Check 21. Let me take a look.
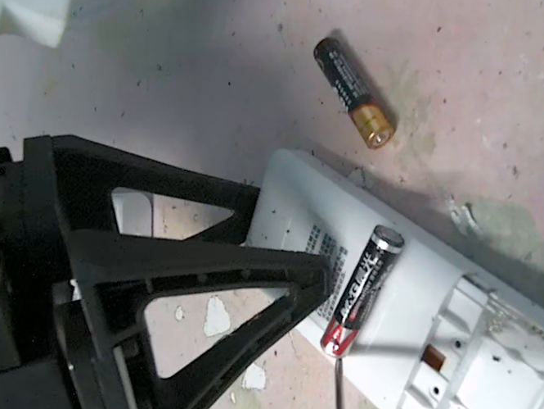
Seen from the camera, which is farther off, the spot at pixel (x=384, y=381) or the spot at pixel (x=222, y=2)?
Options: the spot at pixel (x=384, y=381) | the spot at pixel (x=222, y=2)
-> the spot at pixel (x=222, y=2)
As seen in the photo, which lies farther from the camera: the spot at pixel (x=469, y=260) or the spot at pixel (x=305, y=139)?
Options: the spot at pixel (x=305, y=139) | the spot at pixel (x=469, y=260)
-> the spot at pixel (x=305, y=139)
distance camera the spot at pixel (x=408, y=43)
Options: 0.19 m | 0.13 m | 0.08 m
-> 0.19 m
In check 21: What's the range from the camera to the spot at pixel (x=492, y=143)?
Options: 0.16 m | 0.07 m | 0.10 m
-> 0.16 m
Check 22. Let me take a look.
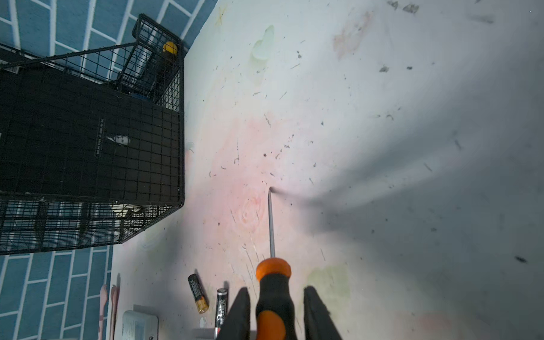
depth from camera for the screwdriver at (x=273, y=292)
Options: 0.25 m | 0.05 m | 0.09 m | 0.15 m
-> 0.09 m
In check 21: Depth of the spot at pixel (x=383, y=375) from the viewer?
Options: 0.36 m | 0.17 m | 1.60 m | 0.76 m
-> 0.17 m
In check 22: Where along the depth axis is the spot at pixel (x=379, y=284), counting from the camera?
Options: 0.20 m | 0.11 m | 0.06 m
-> 0.11 m
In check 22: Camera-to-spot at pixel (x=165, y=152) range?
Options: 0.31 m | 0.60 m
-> 0.31 m
